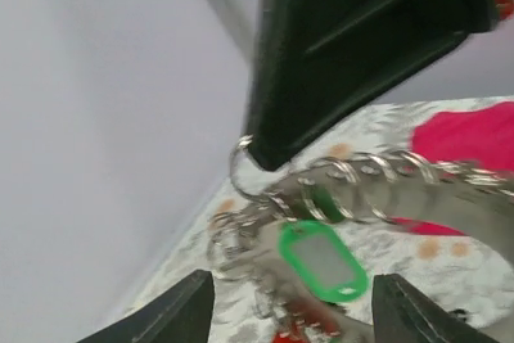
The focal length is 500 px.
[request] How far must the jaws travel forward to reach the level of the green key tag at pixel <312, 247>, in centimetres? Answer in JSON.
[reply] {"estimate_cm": 2.6}
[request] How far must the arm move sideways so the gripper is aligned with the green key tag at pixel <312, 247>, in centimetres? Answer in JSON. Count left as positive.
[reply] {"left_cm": -0.7}
